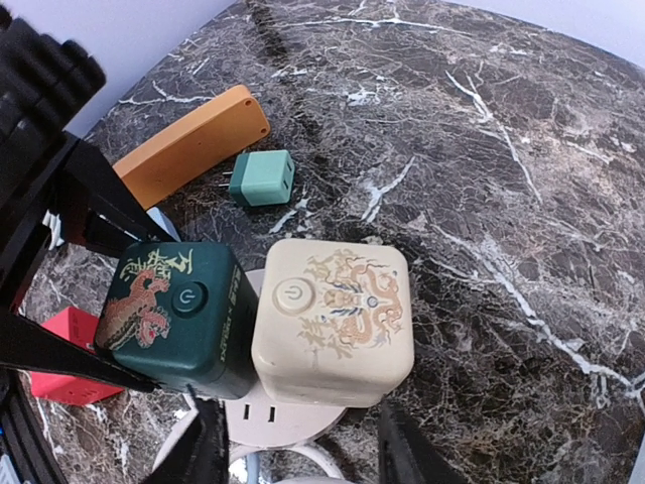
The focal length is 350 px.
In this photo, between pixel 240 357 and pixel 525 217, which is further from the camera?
pixel 525 217

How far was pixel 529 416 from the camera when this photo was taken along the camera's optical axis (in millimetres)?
158

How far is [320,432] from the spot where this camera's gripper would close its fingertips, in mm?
64

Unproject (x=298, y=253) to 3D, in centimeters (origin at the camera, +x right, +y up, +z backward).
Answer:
(-0.5, -0.4, -13.3)

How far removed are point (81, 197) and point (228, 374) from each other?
0.314 feet

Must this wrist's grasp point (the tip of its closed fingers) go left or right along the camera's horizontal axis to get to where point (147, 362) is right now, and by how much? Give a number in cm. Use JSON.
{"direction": "left", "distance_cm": 6.0}

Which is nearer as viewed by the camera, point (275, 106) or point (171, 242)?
point (171, 242)

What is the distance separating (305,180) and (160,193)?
0.146 metres

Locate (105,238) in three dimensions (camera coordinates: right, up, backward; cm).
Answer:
(-10.5, 0.2, -15.4)

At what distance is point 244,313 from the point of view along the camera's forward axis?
0.462 ft

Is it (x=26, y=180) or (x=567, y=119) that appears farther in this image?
(x=567, y=119)

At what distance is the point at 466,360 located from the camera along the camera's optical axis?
186 mm

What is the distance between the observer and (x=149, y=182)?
0.296 m

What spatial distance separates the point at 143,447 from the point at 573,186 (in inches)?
15.19

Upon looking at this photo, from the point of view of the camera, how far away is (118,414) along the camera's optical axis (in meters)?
0.225

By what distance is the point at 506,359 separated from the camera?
0.179m

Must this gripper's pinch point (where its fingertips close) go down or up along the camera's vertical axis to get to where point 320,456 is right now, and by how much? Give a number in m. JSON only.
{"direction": "down", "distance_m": 0.074}

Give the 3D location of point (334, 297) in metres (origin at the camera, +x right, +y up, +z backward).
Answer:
(0.007, -0.020, -0.122)

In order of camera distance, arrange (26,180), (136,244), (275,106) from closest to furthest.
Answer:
(26,180), (136,244), (275,106)

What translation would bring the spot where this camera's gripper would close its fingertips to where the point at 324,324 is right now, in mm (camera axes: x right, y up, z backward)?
(3, 24, -22)

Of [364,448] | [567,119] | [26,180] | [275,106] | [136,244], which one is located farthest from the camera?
[275,106]

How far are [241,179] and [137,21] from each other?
0.462m

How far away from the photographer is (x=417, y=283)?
0.217 meters

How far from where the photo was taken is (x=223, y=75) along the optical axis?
40.3 centimetres

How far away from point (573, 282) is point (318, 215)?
193 mm

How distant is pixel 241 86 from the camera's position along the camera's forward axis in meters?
0.290

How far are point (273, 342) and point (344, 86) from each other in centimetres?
29.2
